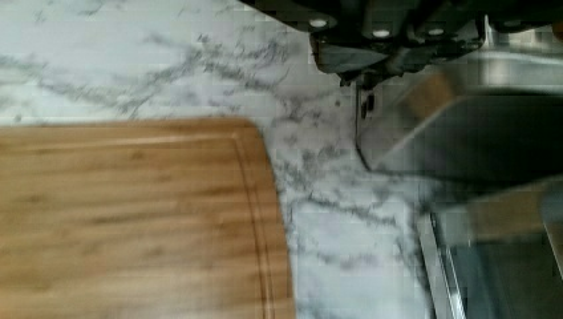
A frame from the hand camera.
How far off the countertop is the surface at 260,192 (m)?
0.018 meters

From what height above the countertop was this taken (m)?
0.367 meters

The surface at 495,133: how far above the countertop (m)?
0.122 meters

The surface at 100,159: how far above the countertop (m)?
0.018 meters

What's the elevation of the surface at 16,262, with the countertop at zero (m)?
0.020 meters

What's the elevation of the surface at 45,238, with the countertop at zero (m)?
0.020 meters

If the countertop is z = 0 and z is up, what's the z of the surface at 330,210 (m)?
0.000 meters

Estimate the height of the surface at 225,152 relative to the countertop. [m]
0.018 meters

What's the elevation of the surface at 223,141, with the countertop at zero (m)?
0.017 meters

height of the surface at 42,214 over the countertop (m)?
0.019 meters

